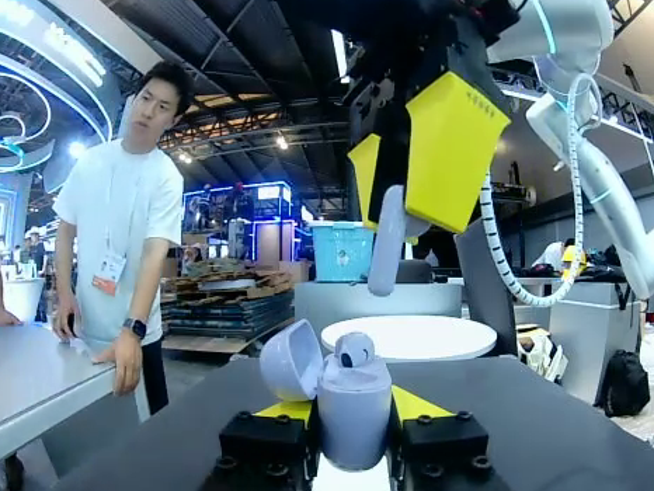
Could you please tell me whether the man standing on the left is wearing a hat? No, he is not wearing a hat.
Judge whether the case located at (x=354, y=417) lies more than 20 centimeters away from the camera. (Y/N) N.
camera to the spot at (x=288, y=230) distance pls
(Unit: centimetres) ~604.9 centimeters.
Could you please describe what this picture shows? Black grippers with yellow fingertips hold a small open white case and a pale earbud-like piece in a large exhibition hall, while a man in a white T-shirt stands at a table on the left.
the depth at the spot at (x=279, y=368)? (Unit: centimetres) ~9.1 centimeters.
